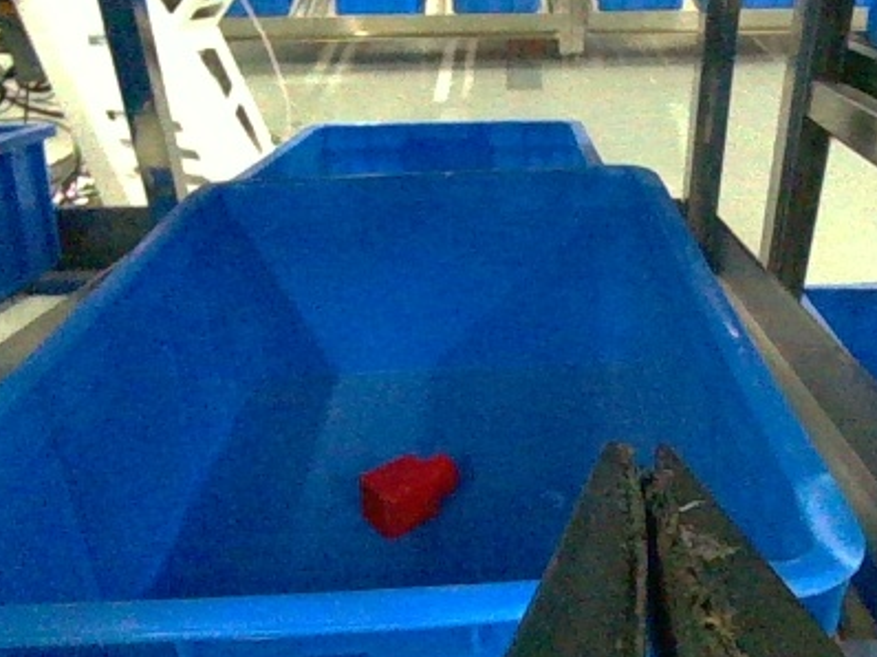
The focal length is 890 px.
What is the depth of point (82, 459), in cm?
41.0
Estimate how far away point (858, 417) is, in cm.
66.2
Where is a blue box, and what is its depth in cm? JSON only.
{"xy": [781, 490], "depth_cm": 31.5}
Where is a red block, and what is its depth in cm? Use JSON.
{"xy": [406, 492], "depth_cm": 52.6}
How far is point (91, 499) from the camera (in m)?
0.416
